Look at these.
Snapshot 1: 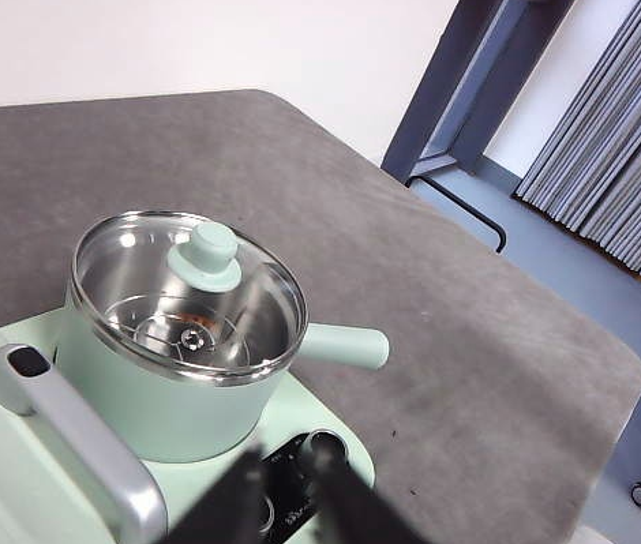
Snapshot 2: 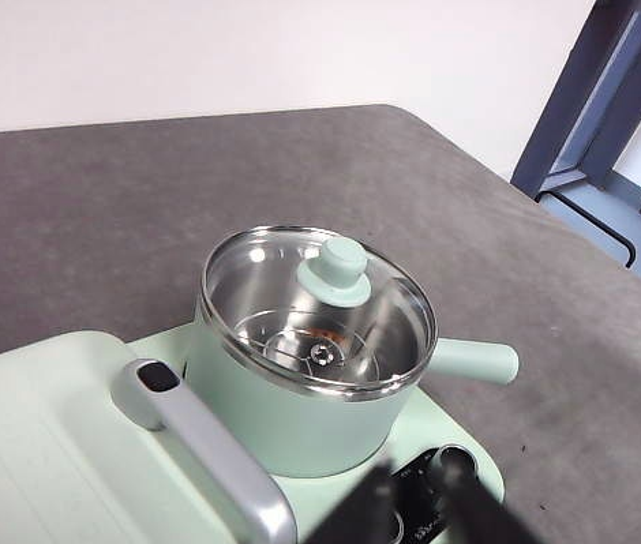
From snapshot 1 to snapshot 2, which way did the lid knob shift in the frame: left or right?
right

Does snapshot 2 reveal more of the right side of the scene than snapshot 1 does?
no

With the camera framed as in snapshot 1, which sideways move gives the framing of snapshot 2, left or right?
left

